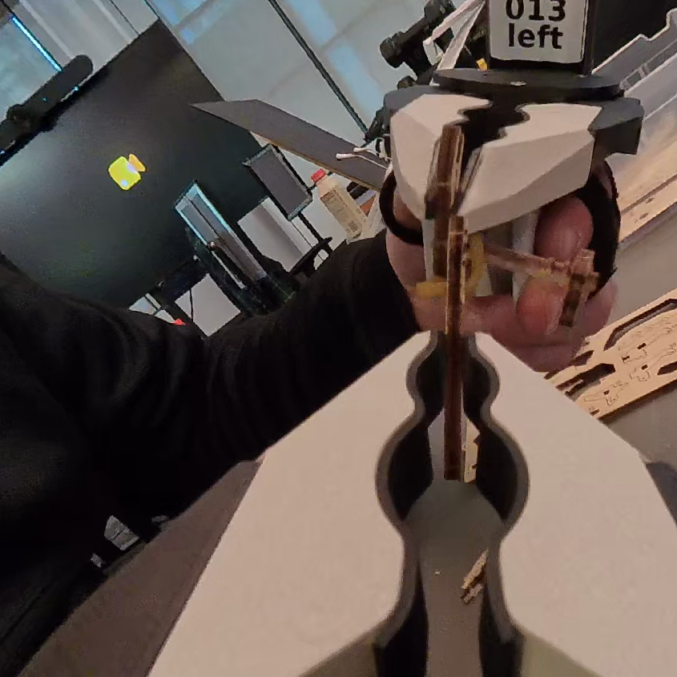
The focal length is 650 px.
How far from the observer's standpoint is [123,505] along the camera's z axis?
1.414ft

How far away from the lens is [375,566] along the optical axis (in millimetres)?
76

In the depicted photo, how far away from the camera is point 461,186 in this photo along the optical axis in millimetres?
156

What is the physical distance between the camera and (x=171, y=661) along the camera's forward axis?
0.068 m

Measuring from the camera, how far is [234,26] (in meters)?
5.003

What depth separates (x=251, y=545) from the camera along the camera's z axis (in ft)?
0.268

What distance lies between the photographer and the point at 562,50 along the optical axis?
262 millimetres

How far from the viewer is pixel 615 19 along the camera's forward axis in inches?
27.30
